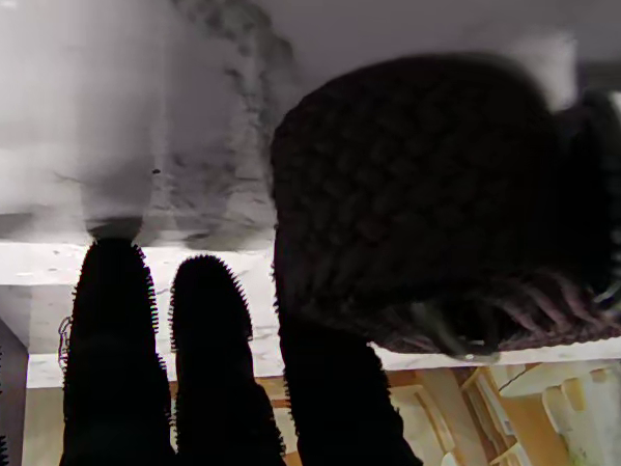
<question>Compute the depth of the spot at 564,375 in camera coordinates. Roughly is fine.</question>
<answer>approx. 1157 mm</answer>
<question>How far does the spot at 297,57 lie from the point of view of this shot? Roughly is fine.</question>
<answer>approx. 83 mm</answer>
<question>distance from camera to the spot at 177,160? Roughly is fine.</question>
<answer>approx. 110 mm</answer>
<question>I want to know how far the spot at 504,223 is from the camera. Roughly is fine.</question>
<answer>approx. 74 mm</answer>
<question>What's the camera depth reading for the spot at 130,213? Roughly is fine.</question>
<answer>approx. 132 mm</answer>
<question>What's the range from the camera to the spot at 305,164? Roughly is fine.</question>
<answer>approx. 87 mm</answer>
